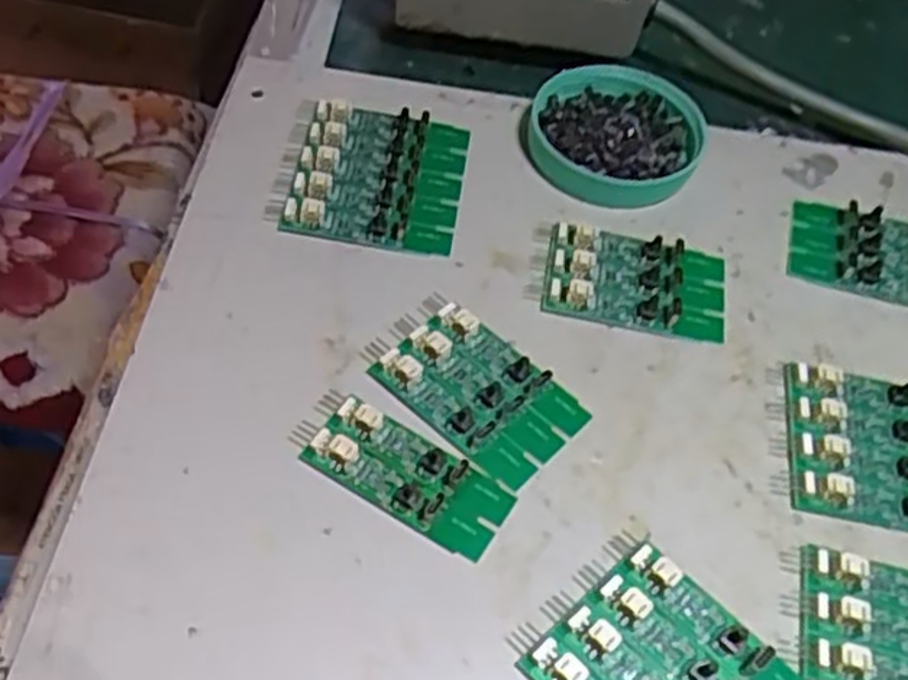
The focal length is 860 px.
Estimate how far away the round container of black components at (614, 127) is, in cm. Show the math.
Opposite edges: (522, 136), (706, 136)
True size ≈ 7.2 cm
Apparent size = 706 − 522 = 184 px
Distance = focal length × true size / apparent size = 860 × 7.2 / 184 = 33.7 cm
